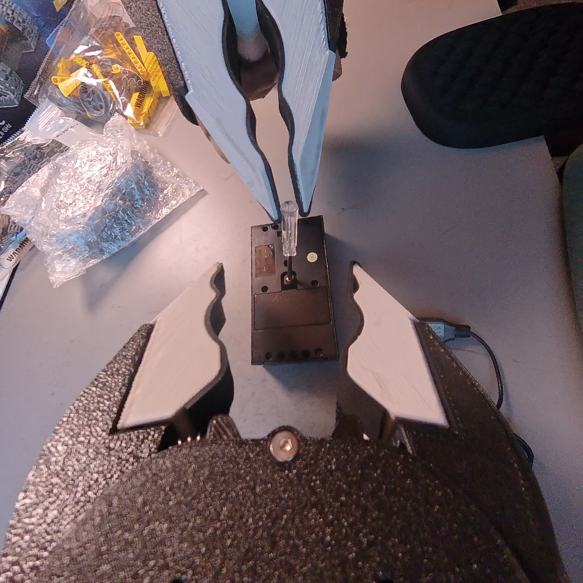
What's the camera-distance offset of the spot at 21,58 beyond the spot at 185,372? I need it in centimeters. Format: JSON
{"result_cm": 24.6}
Which one is closer to the lens, the spot at 427,33 or the spot at 555,511, in this image? Format: JSON
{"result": "spot at 555,511"}
Depth estimate for the spot at 468,361, please. I need it in centimeters. Format: JSON
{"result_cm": 15.7}
